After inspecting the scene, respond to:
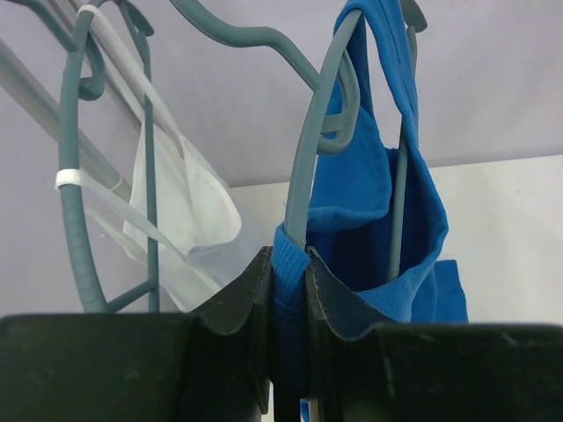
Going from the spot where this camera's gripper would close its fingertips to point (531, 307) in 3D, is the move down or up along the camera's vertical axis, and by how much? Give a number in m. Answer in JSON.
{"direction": "down", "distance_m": 0.125}

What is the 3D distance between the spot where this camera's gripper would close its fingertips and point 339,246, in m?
0.062

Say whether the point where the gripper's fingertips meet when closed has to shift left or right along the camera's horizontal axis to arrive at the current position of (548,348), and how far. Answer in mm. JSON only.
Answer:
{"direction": "right", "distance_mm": 24}

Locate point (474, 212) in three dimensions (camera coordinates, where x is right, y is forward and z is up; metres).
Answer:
(0.338, 0.611, -0.001)

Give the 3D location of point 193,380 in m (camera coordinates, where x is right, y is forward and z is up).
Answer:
(-0.011, 0.040, -0.020)

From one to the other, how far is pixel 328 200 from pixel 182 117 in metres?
0.482

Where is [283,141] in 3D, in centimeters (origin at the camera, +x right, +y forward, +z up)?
(-0.4, 64.1, 13.0)

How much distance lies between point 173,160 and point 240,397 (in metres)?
0.302

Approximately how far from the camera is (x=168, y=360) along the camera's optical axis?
0.107 feet

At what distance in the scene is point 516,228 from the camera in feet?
1.903

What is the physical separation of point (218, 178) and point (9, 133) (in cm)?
22.5

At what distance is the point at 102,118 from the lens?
0.502 metres

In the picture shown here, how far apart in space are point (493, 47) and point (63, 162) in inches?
21.48

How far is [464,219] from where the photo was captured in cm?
60.8

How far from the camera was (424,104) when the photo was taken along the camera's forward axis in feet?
1.846

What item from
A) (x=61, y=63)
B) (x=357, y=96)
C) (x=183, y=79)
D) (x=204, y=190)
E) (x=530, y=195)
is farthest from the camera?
(x=530, y=195)

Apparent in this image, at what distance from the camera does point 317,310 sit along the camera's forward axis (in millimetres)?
81

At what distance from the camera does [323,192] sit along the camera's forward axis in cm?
19.2

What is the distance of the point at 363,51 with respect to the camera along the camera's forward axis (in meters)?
0.193

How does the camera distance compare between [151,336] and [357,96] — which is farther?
[357,96]

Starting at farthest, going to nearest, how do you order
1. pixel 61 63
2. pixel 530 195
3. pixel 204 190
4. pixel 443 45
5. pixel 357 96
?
pixel 530 195, pixel 443 45, pixel 61 63, pixel 204 190, pixel 357 96

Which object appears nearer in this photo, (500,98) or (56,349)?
(56,349)

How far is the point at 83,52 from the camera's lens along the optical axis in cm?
21.0

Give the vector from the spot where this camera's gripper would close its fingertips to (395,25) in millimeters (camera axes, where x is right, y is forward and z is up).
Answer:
(59, 39, 122)

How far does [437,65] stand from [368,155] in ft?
1.297

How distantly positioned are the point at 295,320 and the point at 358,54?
150mm

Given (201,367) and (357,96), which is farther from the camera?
(357,96)
